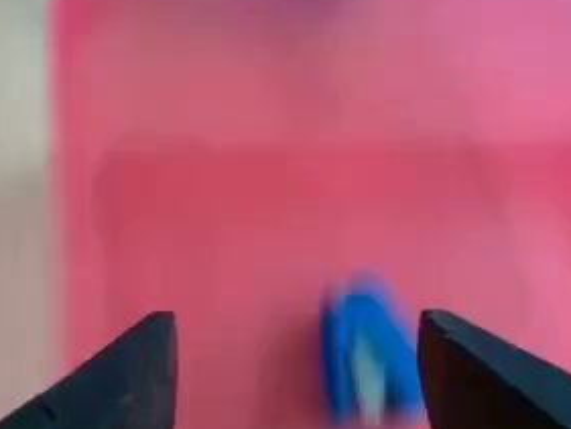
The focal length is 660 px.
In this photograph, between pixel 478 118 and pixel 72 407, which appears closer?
pixel 72 407

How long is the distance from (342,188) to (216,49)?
0.200 feet

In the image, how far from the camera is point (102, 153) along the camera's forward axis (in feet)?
0.67

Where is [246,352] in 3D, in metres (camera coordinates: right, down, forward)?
(-0.011, 0.040, 0.189)

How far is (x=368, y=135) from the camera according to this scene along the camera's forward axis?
0.765 ft

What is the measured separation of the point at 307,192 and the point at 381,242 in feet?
0.10

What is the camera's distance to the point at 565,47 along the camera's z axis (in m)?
0.24

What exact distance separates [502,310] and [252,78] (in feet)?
0.37

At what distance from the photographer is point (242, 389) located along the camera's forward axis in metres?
0.18

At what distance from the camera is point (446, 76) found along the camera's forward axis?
24.0 centimetres

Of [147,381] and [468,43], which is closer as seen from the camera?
[147,381]

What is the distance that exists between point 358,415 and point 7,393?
0.311 ft

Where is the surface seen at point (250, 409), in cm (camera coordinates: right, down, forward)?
(-1.0, 5.5, 18.3)

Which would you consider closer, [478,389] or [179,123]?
[478,389]

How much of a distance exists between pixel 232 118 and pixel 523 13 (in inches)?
4.02

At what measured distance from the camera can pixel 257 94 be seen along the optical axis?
0.23 m

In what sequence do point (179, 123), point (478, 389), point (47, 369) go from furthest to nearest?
1. point (179, 123)
2. point (47, 369)
3. point (478, 389)

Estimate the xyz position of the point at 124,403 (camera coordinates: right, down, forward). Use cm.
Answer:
(-1.8, 2.1, 7.2)

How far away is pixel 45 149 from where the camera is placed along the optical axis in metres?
0.20

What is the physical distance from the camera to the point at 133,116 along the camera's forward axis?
0.697 feet

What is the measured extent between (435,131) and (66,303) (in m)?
0.14

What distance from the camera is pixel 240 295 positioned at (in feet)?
0.65

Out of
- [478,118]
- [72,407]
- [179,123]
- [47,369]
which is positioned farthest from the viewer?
[478,118]
